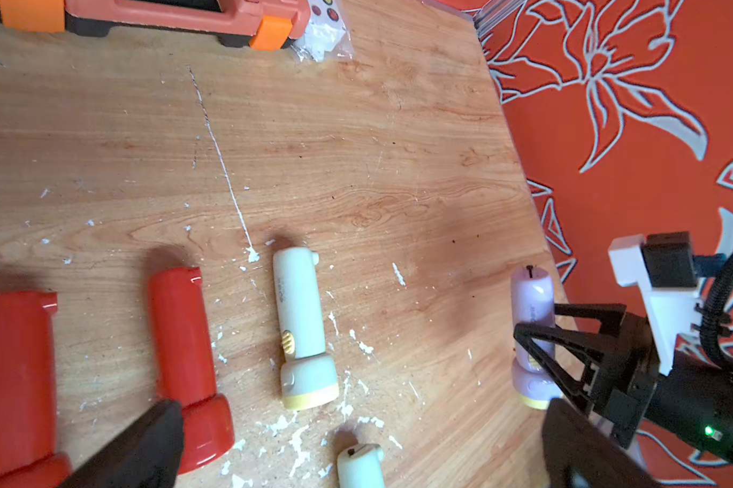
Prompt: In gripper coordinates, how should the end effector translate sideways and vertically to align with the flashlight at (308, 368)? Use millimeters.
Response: Left: 40 millimetres, down: 142 millimetres

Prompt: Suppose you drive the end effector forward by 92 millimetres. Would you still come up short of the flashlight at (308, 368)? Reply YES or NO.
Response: YES

